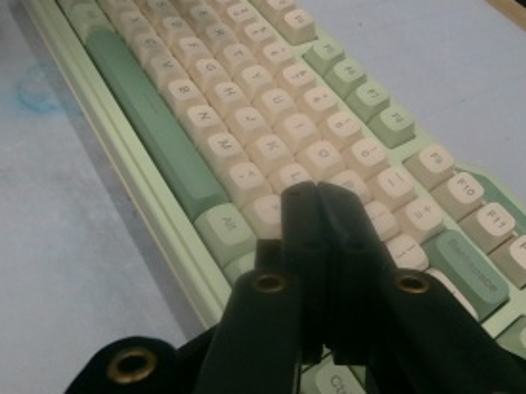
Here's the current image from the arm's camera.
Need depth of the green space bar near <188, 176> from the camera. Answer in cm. The depth is 17.0 centimeters.
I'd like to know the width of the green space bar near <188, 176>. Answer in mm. Approximately 17 millimeters.
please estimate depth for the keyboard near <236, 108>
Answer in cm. 19.8 centimeters from the camera.
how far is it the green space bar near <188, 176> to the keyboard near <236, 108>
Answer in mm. Close to 48 millimeters.
